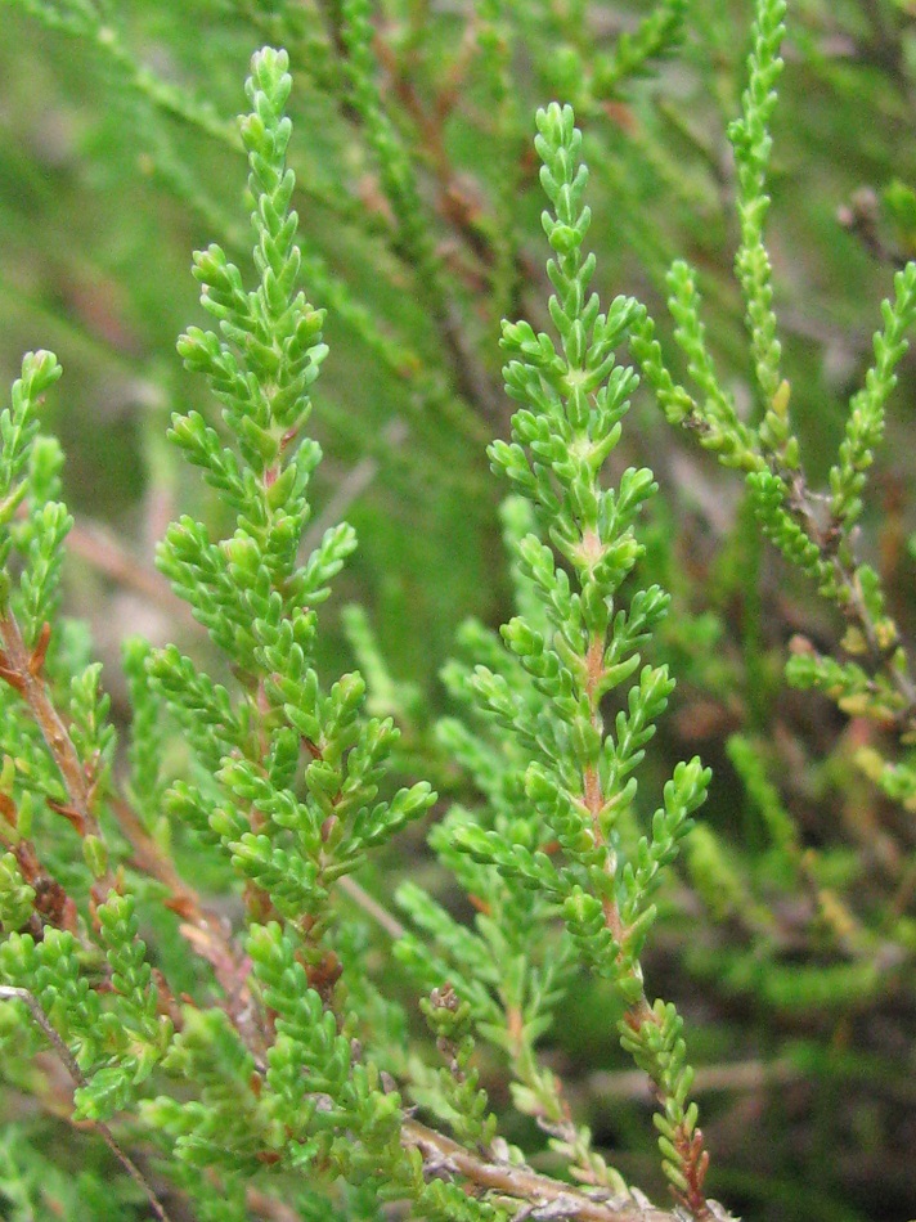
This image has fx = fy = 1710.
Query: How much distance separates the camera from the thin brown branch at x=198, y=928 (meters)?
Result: 0.120 meters
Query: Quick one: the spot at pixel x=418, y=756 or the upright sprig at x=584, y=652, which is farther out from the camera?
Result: The spot at pixel x=418, y=756
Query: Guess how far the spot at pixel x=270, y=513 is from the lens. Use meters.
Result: 0.105 meters
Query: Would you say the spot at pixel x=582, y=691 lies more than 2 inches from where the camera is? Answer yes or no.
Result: Yes
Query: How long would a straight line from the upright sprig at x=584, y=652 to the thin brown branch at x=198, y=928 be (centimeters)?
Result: 3.6 centimeters
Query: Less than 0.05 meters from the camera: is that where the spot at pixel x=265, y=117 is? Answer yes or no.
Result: No
